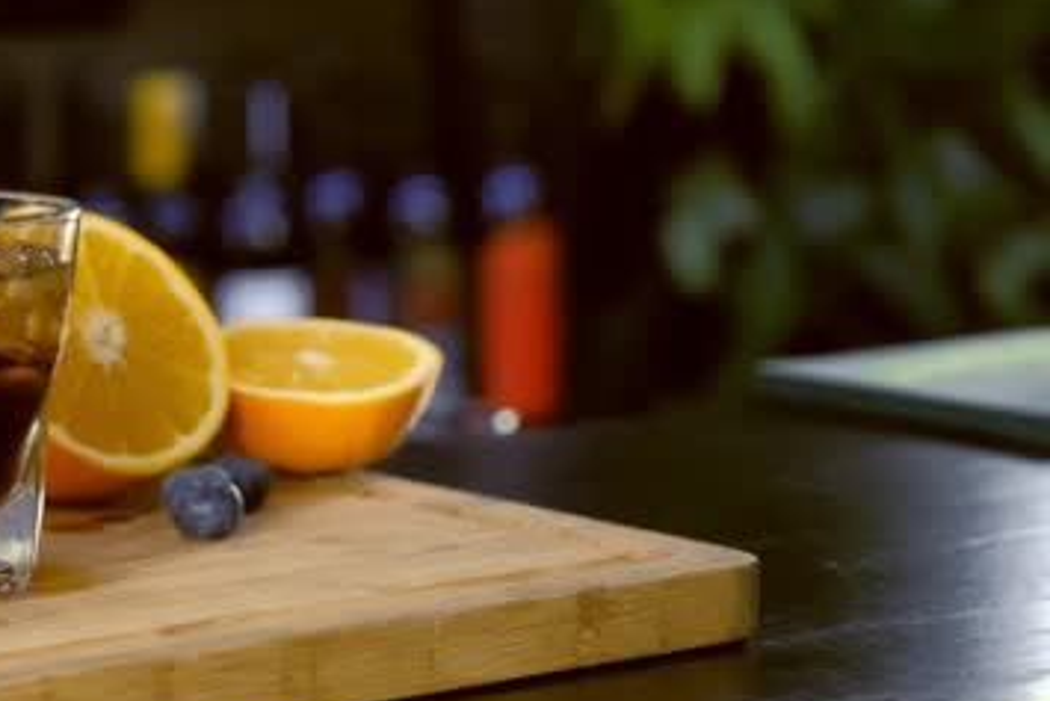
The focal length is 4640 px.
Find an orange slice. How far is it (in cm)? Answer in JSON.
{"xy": [131, 371], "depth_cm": 120.2}
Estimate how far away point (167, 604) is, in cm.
106.0
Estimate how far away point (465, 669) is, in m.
1.045
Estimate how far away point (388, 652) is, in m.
1.034
